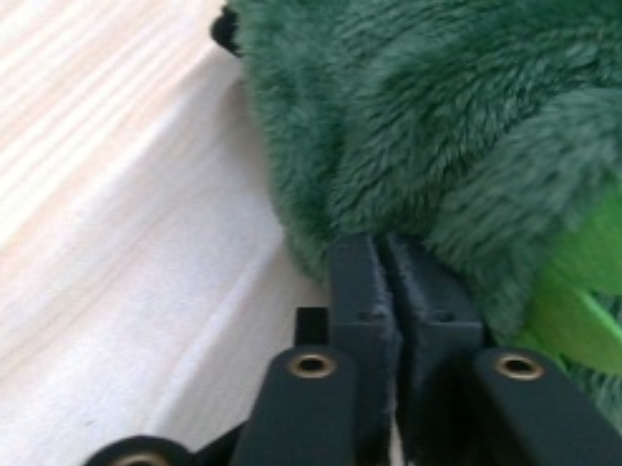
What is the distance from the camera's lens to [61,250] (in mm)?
151

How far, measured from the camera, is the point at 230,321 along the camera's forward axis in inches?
5.64

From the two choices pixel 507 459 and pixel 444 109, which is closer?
pixel 507 459

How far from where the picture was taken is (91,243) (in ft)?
0.50

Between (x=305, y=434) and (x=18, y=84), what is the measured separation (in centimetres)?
17.0

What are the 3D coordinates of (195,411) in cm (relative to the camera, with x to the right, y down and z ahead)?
(-2.7, 4.3, 13.1)

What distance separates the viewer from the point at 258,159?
0.17 m

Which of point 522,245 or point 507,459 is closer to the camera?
point 507,459

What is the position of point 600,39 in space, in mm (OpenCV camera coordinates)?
(51, -34, 94)

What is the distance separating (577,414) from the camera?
0.199 feet

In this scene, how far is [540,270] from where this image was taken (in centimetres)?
9.8

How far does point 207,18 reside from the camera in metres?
0.20

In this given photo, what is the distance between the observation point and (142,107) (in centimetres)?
18.0

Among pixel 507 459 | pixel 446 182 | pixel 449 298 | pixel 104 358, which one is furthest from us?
pixel 104 358

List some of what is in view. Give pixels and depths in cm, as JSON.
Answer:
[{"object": "plush toy", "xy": [502, 81], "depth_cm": 9.6}]

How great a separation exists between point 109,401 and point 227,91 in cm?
10.6

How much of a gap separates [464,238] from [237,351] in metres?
0.07

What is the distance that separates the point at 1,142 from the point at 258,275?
0.09 meters
